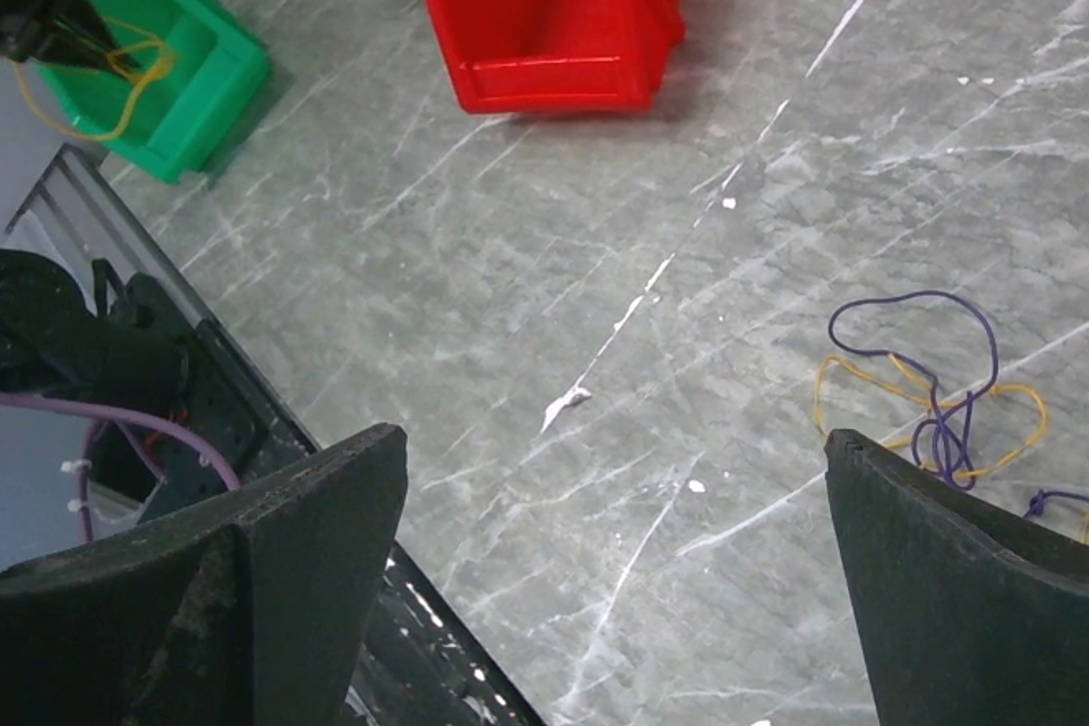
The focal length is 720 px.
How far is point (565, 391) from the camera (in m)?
0.38
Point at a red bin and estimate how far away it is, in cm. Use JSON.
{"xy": [561, 30], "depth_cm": 43.5}
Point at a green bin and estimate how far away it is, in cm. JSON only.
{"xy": [207, 84], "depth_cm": 50.2}
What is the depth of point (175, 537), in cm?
8.5
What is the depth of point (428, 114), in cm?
46.5
